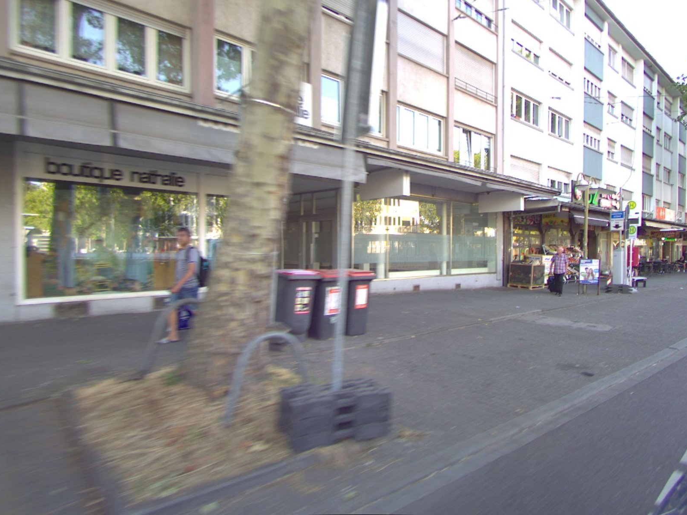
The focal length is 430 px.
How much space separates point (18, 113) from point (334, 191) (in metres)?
8.39

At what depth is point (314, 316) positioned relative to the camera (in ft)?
22.1

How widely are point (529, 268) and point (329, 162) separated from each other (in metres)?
11.3

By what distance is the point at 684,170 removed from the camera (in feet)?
121

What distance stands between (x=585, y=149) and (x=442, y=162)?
15297mm

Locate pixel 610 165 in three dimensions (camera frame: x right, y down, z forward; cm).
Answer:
(1656, -545, 2553)

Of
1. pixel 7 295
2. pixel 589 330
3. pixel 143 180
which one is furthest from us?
pixel 143 180

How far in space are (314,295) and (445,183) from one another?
9097 millimetres

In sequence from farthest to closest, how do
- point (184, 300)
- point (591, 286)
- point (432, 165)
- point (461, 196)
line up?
1. point (591, 286)
2. point (461, 196)
3. point (432, 165)
4. point (184, 300)

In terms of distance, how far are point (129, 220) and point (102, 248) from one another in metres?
0.78

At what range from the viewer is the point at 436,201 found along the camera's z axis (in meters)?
16.2

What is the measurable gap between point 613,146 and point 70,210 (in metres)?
29.1

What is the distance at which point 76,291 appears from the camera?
27.7ft

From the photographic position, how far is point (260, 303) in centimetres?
379

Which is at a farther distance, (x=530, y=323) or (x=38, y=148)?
(x=530, y=323)

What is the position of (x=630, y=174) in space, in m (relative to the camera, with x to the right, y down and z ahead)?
(19.36, -5.41, 27.79)

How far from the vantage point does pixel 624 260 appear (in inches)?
639

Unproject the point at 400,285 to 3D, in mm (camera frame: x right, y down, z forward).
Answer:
(1814, 850, 13370)

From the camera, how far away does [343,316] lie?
7.13m

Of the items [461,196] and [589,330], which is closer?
[589,330]

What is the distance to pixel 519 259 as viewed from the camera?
723 inches

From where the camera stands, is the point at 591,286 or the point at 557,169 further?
the point at 557,169

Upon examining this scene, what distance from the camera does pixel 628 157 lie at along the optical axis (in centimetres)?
2806
